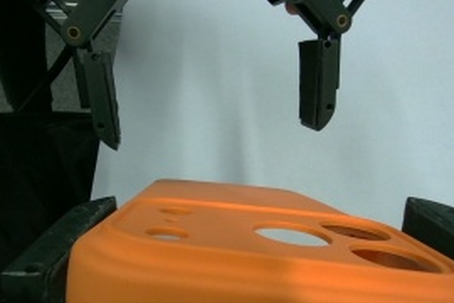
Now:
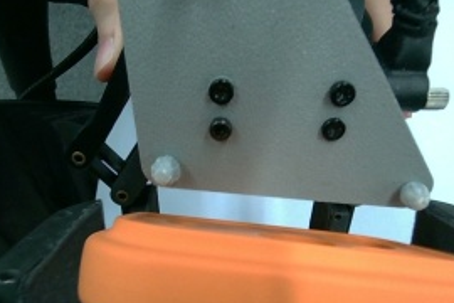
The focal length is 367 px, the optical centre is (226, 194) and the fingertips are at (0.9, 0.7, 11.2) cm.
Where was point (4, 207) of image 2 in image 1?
[1, 202]
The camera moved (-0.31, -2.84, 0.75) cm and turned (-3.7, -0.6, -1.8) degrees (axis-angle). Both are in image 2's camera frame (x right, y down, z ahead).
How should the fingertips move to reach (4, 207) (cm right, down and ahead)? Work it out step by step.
Match in image 1: (1, 202)
Lens distortion: small
With the camera's turn undone = (1, 202) rotated by (3.7, 0.6, 1.8) degrees = (6, 171)
Disparity in y = 171 − 207 = -36 px
Pixels from centre = 171 − 194 = -23 px
Depth = (focal length × move down − pixels from centre × move ahead) / disparity = (367 × (-2.84) − (-23) × 0.75) / (-36) = (-1042.28 − (-17.25)) / (-36) = -1025.03 / (-36) = 28.5 cm
Right of the camera ≈ -17.4 cm
Down from the camera ≈ 1.0 cm
Offset = (right, down, depth) − fingertips = (-17.4, 1.0, 28.5) − (0.9, 0.7, 11.2) = (-18.3, 0.3, 17.3) cm
Would closing now pinch that exact spot? no
